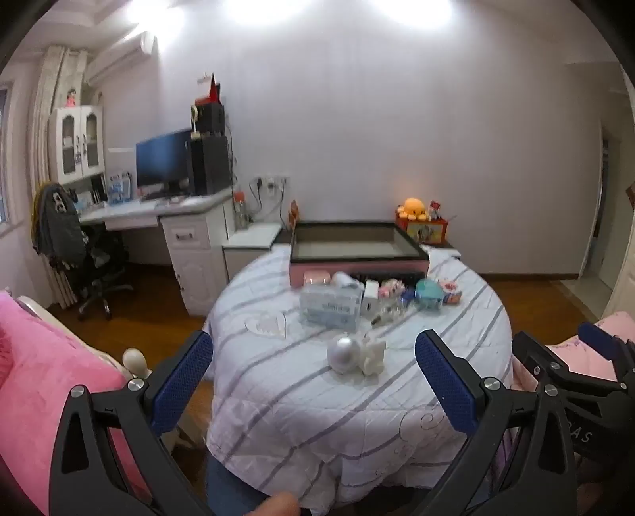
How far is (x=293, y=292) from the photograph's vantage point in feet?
1.45

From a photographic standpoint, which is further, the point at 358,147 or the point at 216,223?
the point at 358,147

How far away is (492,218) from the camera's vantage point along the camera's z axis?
1.56 meters

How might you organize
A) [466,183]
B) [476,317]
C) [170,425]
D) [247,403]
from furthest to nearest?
1. [466,183]
2. [476,317]
3. [247,403]
4. [170,425]

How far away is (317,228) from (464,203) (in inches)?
57.84

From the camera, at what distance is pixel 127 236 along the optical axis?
1862mm

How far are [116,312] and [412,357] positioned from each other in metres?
1.98

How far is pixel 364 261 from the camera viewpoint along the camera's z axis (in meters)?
0.45

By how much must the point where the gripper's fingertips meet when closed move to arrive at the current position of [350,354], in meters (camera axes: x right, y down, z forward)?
(0.046, 0.074, 0.140)

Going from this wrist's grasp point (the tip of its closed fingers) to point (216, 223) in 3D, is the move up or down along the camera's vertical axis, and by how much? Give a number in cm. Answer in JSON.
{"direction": "up", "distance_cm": 25.1}

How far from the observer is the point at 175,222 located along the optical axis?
118.0 cm

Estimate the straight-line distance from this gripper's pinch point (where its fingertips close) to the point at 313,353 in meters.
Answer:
0.20

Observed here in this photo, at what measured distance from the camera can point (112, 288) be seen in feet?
4.90

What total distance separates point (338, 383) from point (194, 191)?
54.60 inches

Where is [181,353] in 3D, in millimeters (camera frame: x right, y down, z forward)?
(-52, 37, 83)

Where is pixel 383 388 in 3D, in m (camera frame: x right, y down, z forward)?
(0.084, 0.149, 0.252)

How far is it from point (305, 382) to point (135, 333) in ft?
5.03

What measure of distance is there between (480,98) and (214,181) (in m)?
1.97

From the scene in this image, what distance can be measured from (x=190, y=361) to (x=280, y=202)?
163.0 centimetres

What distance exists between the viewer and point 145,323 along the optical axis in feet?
4.40

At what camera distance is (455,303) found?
39.3cm

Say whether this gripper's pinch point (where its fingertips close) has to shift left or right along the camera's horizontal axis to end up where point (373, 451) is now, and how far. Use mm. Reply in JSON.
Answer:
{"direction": "right", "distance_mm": 72}

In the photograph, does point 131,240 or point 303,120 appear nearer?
point 303,120

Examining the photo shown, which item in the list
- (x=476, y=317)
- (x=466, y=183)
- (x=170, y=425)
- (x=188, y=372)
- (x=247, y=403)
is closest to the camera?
(x=170, y=425)

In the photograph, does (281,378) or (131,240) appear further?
(131,240)

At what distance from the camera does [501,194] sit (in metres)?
1.46

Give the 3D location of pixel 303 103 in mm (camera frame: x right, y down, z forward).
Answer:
(-53, -1020, 1345)
